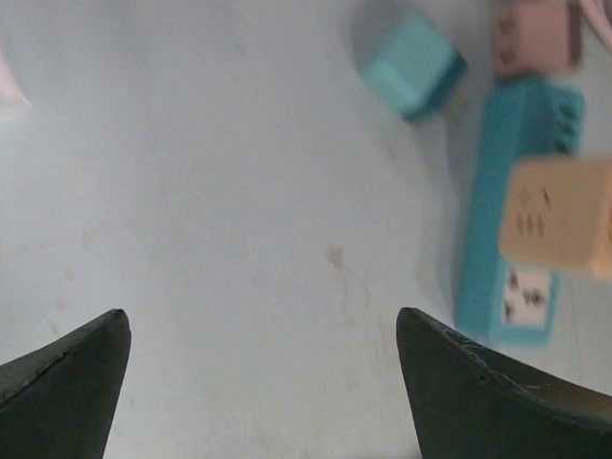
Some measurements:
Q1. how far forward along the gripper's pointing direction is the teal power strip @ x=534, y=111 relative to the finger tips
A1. 15.8 centimeters or so.

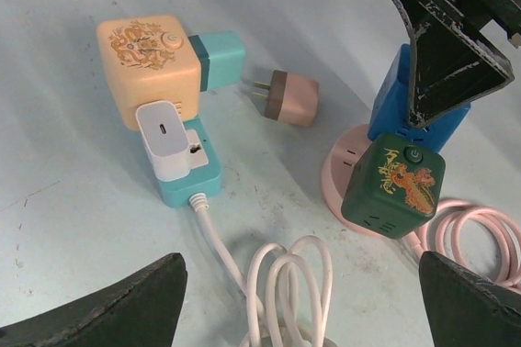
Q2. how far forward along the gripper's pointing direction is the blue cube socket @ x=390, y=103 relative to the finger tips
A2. 17.2 centimeters or so.

